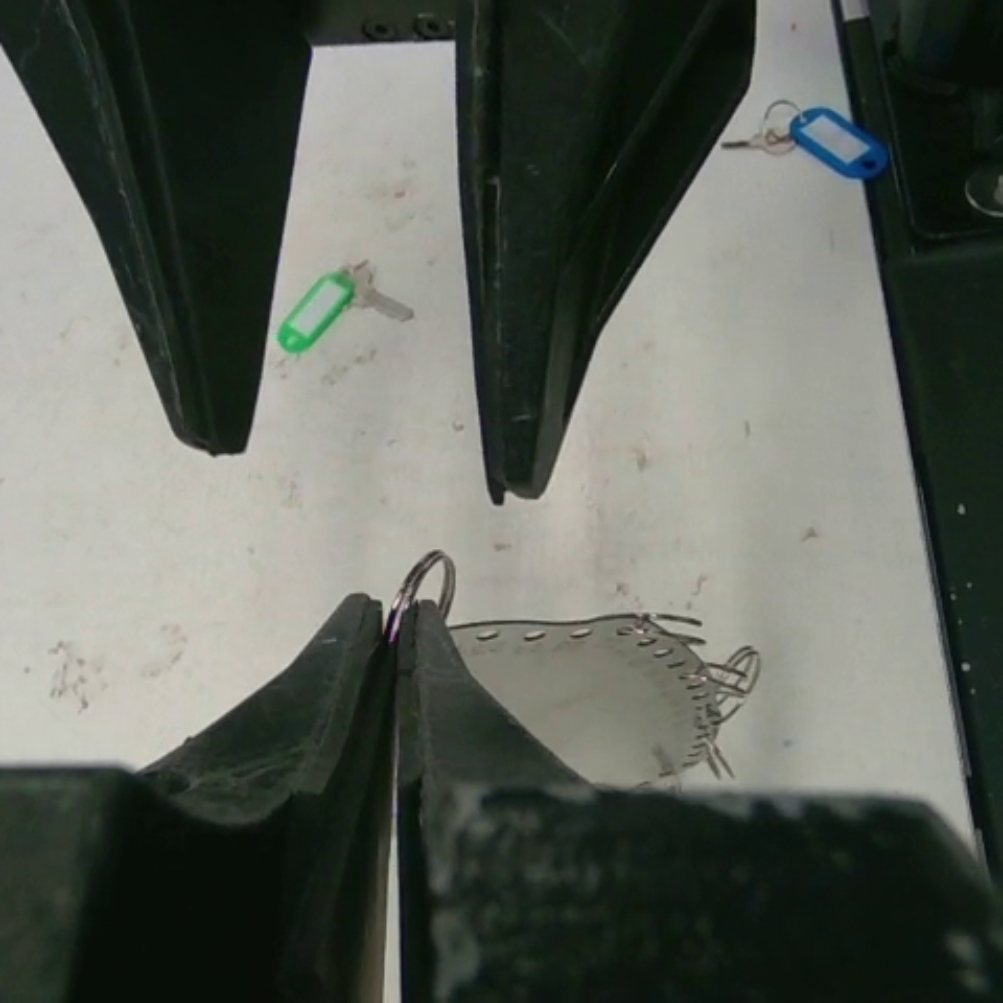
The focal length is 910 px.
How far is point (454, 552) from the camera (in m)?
0.373
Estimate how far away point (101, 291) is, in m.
0.510
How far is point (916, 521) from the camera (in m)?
0.322
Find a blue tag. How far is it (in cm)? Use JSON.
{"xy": [820, 130], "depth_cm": 40.4}
